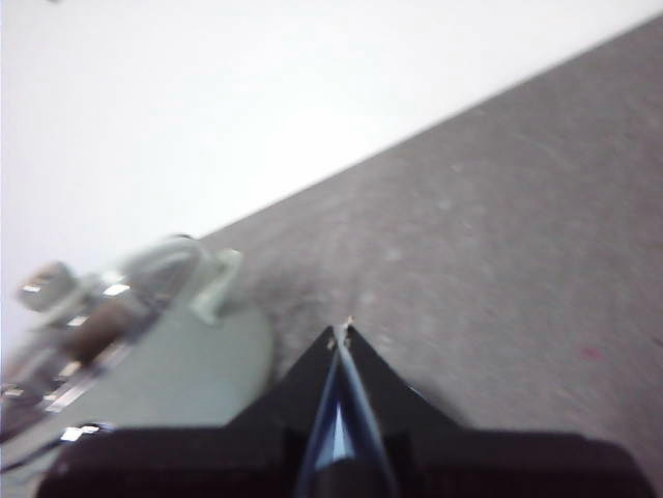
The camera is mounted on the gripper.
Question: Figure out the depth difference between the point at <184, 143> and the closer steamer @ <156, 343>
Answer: Roughly 502 millimetres.

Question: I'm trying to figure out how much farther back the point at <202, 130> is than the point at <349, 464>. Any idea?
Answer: Roughly 736 millimetres.

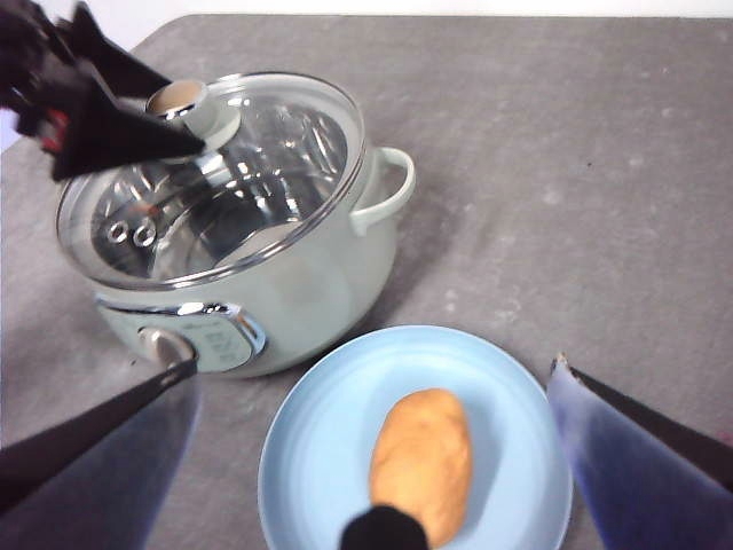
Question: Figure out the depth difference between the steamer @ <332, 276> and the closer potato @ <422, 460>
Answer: Roughly 68 millimetres.

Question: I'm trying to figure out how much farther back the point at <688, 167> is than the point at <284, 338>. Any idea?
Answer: Roughly 104 millimetres.

